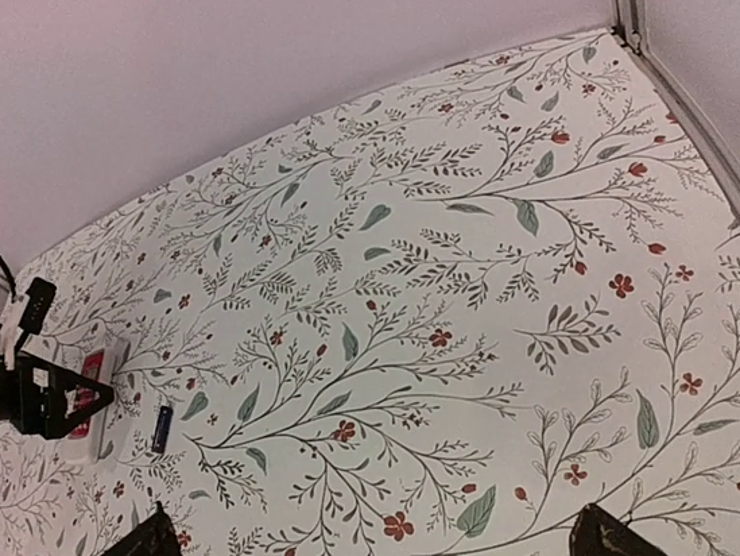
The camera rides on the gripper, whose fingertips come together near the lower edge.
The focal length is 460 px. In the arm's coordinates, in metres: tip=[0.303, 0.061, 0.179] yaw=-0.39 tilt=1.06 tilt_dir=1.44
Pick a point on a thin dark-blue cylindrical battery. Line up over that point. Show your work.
Thin dark-blue cylindrical battery: at (165, 419)
Going straight down, the gripper lands at: (501, 547)
Error right in the image ≈ -0.275 m
Error up in the image ≈ 0.111 m
Image right, in the arm's axes = (cos(yaw), sin(yaw)) = (cos(-0.39), sin(-0.39)) = (0.925, -0.380)
Image up, in the arm's axes = (-sin(yaw), cos(yaw)) = (0.380, 0.925)
Move = error right × image right + error up × image up = -0.275 × (0.925, -0.380) + 0.111 × (0.380, 0.925) = (-0.212, 0.207) m
New position = tip + move = (0.303, 0.061) + (-0.212, 0.207) = (0.091, 0.268) m
Distance to move = √((-0.212)² + 0.207²) = 0.296 m
Lined up already (within 0.02 m)? 0.296 ≥ 0.02, so no
